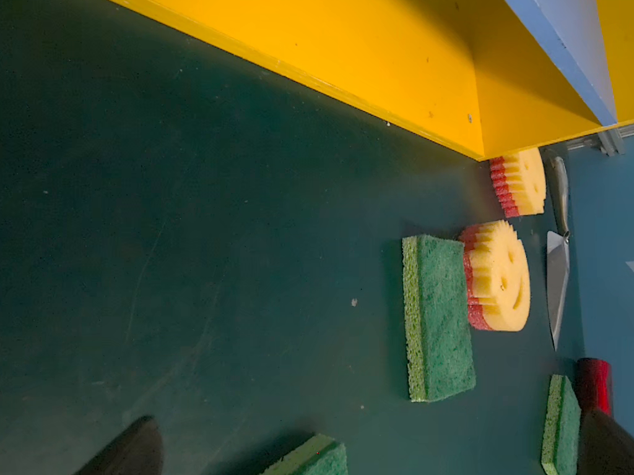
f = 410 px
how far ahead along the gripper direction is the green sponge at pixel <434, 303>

0.190 m

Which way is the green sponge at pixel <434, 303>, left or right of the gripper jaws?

right

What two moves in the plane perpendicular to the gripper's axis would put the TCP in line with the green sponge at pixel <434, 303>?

0.054 m right, then 0.126 m down

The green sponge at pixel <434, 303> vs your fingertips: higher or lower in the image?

higher

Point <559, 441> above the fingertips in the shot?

no

